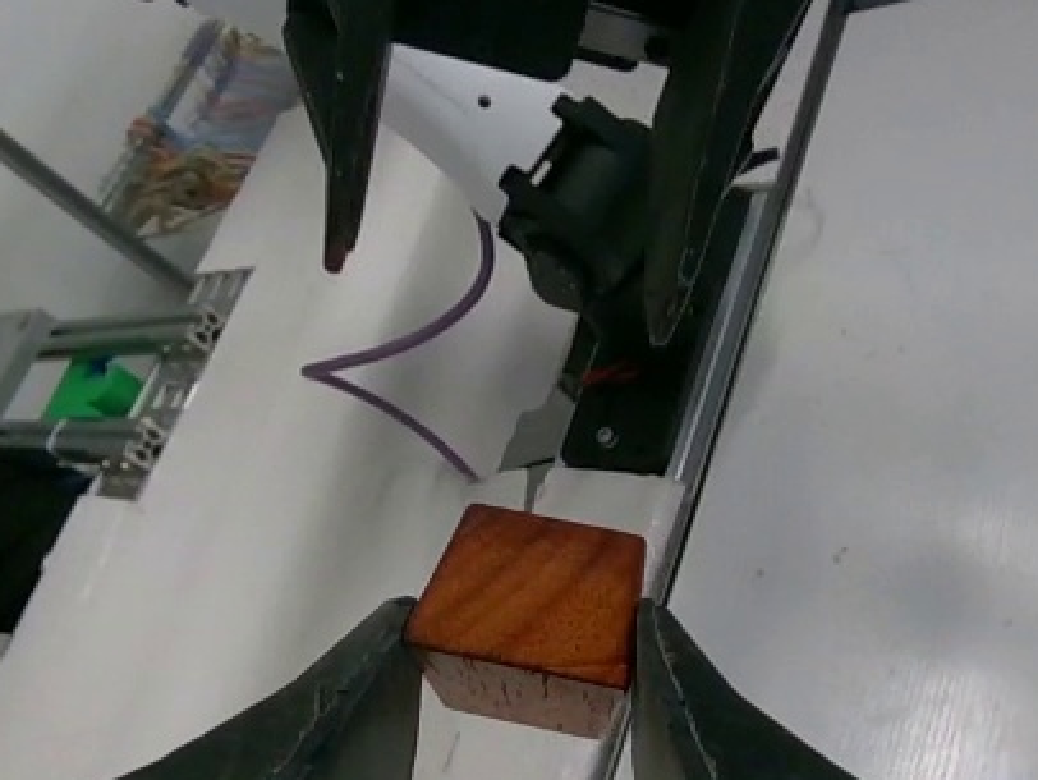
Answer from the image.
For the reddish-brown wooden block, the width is 28 millimeters.
